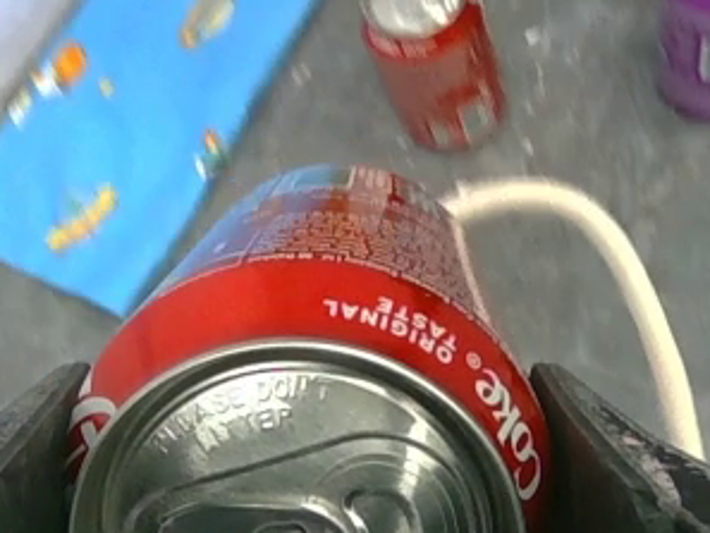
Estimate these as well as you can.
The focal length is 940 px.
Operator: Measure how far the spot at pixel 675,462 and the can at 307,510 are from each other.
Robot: 41 millimeters
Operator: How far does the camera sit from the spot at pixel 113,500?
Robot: 110 millimeters
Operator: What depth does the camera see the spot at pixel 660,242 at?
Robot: 505 millimeters
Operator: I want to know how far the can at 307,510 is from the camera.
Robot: 107 millimeters
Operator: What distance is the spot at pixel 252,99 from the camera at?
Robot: 602 millimeters
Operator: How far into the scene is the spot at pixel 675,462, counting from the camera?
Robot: 101 millimeters
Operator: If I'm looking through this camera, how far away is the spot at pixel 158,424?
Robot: 108 millimeters
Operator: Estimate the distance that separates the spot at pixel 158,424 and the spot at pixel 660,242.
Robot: 439 millimeters
